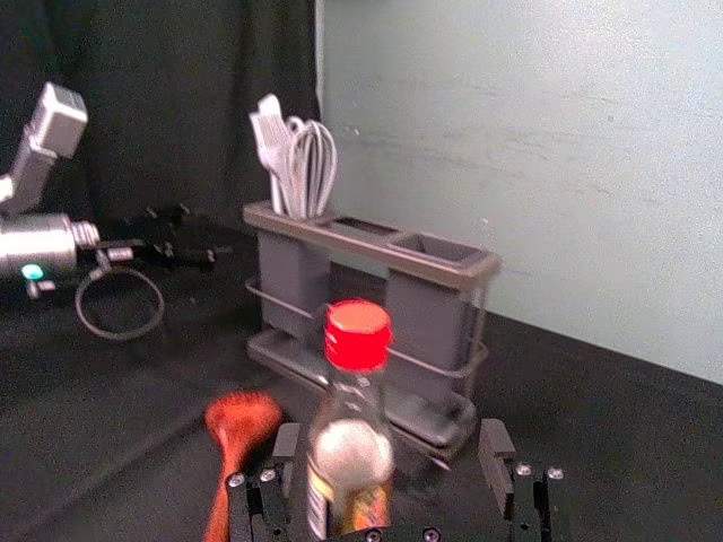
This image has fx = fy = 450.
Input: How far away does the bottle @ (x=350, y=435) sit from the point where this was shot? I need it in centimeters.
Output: 21.8
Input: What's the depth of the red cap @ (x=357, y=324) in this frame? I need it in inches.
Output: 8.0
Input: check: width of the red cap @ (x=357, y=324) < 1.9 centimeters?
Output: No
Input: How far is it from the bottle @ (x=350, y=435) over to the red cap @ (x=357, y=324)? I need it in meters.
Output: 0.059
